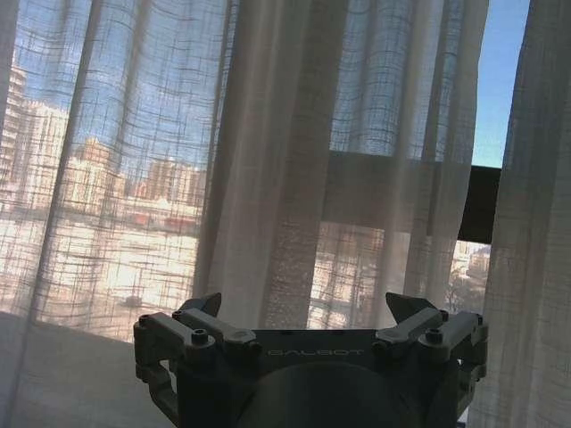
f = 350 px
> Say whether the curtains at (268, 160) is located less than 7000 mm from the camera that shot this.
Yes
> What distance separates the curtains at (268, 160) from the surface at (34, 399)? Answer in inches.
~101.9 in
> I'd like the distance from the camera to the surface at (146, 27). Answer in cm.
~312.8 cm
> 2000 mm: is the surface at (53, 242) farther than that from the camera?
Yes
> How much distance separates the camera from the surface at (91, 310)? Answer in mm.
~3082 mm
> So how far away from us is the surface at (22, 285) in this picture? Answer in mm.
~3149 mm
